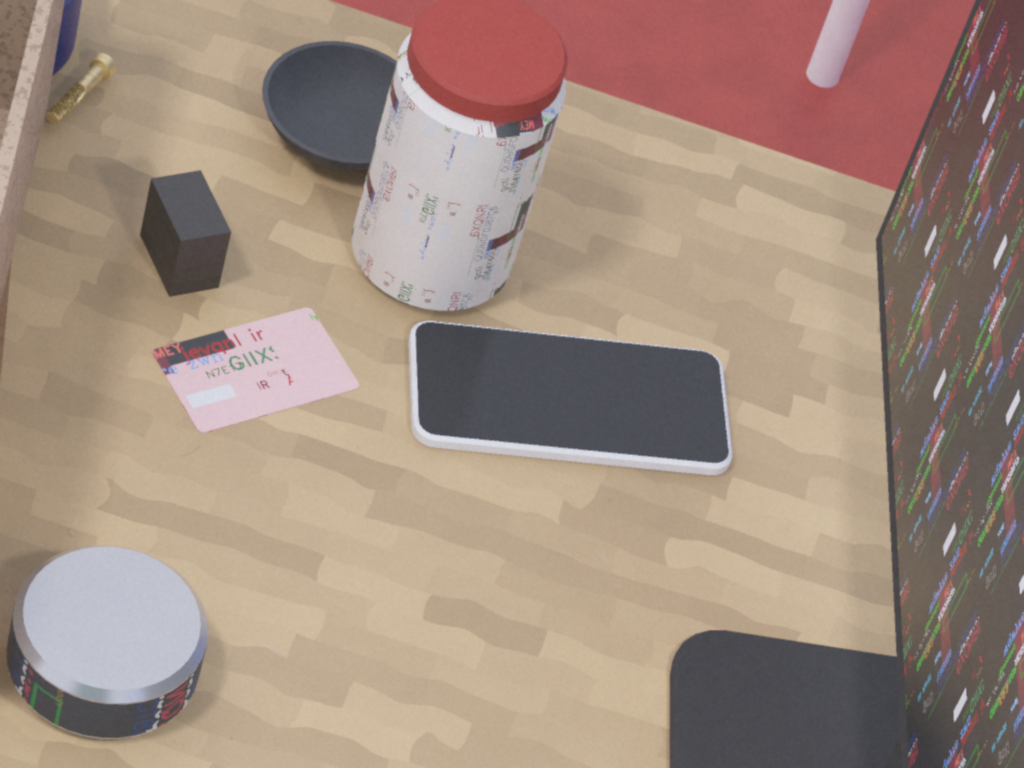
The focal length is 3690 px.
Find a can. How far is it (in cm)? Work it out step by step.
Location: (106, 642)
Edge pixels: (10, 624), (202, 659)
Apparent size = sqrt((202 - 10)**2 + (659 - 624)**2) = 195 px
True size ~ 8.4 cm
Depth = focal length * true size / apparent size = 3690 * 8.4 / 195 = 159.0 cm
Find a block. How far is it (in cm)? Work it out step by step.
Location: (185, 233)
Edge pixels: (158, 177), (211, 288)
Apparent size = sqrt((211 - 158)**2 + (288 - 177)**2) = 123 px
True size ~ 5.9 cm
Depth = focal length * true size / apparent size = 3690 * 5.9 / 123 = 177.0 cm
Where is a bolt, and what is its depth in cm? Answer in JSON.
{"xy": [82, 87], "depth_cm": 183.5}
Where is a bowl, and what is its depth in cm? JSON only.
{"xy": [329, 101], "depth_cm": 187.3}
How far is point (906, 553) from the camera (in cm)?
161.6
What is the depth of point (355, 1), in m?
3.04
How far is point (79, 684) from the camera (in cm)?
156.9
